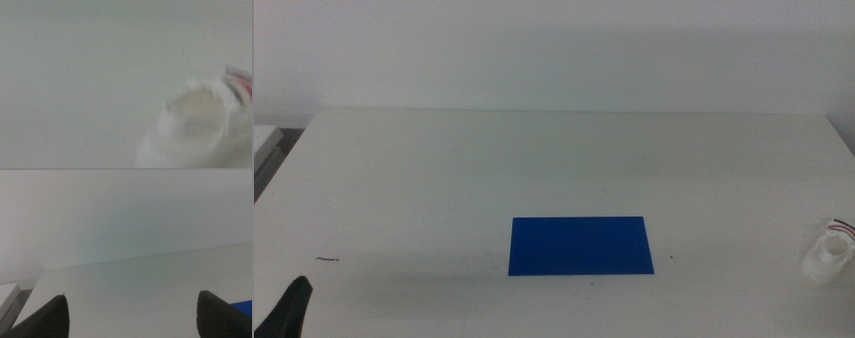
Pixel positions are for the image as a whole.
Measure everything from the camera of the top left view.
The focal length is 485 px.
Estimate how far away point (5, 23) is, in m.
0.466
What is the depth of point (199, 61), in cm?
41.8
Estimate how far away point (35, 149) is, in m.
0.326
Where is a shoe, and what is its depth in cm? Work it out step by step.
Pixel: (210, 128)
Opposite edges: (182, 92), (227, 161)
Span in pixels = √((227 − 182)² + (161 − 92)²) = 82 px
Real span ≈ 5.3 cm
Distance from the camera = focal length × real span ÷ span in pixels = 485 × 5.3 ÷ 82 = 31.3 cm
